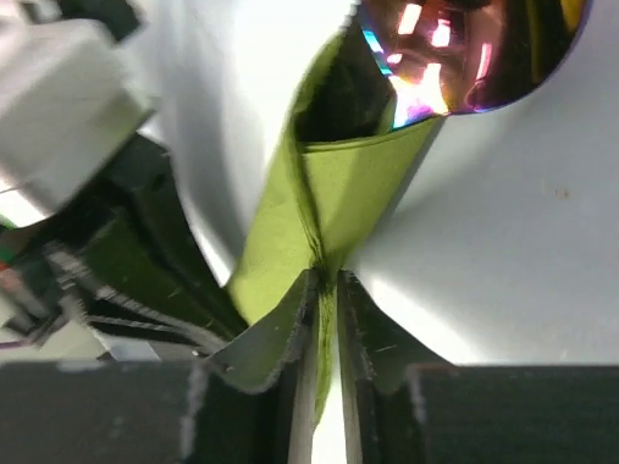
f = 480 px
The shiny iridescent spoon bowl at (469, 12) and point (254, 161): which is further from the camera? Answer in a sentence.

Checking the shiny iridescent spoon bowl at (469, 12) against point (254, 161), the farther from the camera turns out to be point (254, 161).

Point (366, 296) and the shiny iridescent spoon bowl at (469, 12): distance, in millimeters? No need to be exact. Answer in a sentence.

Between point (366, 296) and the shiny iridescent spoon bowl at (469, 12), the distance is 67 mm.

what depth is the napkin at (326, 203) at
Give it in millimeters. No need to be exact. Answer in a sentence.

The camera depth at the napkin at (326, 203) is 130 mm.

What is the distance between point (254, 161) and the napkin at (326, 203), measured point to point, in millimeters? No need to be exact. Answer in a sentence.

The distance of point (254, 161) from the napkin at (326, 203) is about 51 mm.

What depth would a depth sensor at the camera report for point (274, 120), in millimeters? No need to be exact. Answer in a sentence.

Relative to the camera, point (274, 120) sits at a depth of 151 mm.

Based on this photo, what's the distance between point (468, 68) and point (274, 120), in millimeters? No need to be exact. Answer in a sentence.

The distance of point (468, 68) from point (274, 120) is about 81 mm.

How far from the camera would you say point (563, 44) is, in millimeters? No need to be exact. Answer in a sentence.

The picture puts point (563, 44) at a depth of 71 mm.

